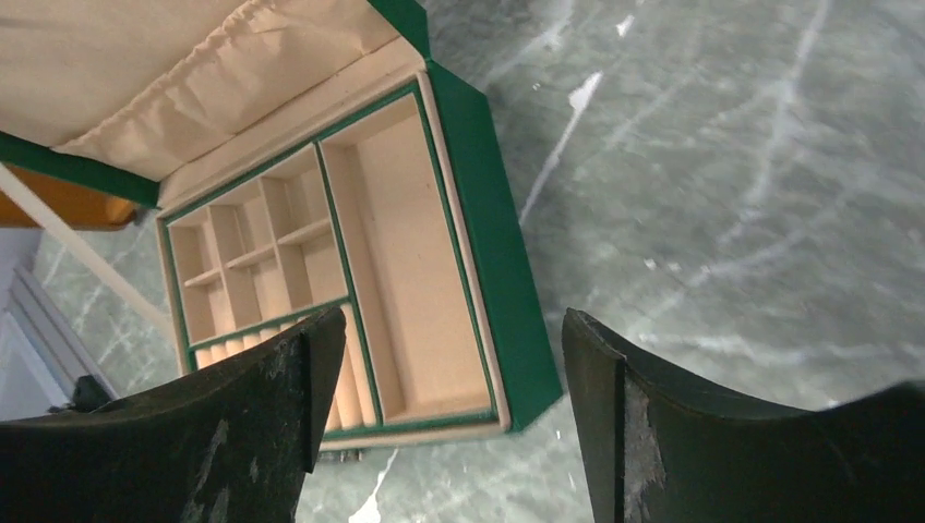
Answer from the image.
In a sideways sweep starting at the far right edge of the camera view, does the gripper line up with the lid before or after its current spot?

after

Camera's-eye view: which sideways move, left or right, would carry the gripper clear of the lid?

right

